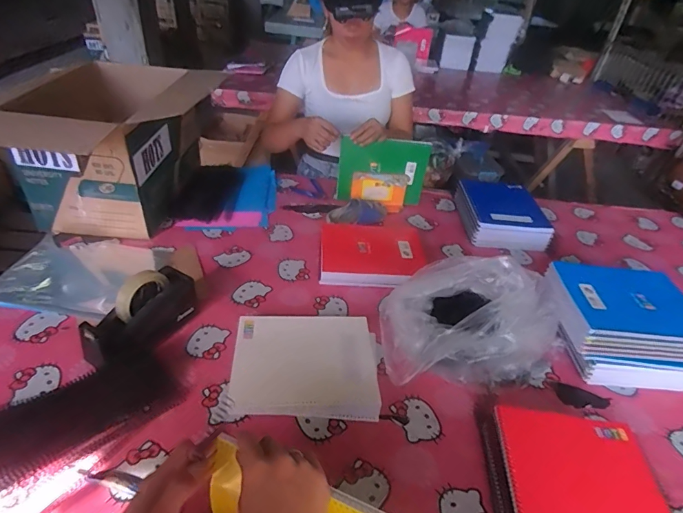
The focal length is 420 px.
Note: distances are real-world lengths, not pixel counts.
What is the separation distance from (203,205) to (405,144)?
0.604 meters

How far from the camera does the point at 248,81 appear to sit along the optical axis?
2.420 metres

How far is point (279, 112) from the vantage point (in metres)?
1.379

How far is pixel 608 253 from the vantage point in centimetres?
123.3

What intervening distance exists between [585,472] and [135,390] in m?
0.691

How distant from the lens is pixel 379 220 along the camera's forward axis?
4.029 ft

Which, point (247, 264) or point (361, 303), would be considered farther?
point (247, 264)

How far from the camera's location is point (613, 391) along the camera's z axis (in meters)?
0.812

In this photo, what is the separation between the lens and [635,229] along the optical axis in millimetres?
1341

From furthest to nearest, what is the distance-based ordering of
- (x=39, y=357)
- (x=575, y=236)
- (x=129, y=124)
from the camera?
1. (x=575, y=236)
2. (x=129, y=124)
3. (x=39, y=357)

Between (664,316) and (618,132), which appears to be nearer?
(664,316)

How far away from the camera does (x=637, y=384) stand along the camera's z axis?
31.80 inches

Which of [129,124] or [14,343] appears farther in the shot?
[129,124]

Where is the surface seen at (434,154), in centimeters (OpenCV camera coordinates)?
(56.5, -61.9, 255.2)

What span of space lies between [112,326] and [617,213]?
151.8 centimetres

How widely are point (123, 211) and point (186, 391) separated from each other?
522 mm

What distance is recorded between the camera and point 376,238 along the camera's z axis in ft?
3.649

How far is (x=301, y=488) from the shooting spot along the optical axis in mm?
380

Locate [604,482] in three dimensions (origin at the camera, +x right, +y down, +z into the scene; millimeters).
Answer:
(340, 292, 545)

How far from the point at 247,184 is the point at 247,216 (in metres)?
0.176

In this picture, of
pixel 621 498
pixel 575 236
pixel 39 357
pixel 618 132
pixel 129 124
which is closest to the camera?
pixel 621 498

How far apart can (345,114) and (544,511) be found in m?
1.172

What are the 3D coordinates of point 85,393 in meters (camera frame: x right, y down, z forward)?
(-0.418, 0.223, 0.688)
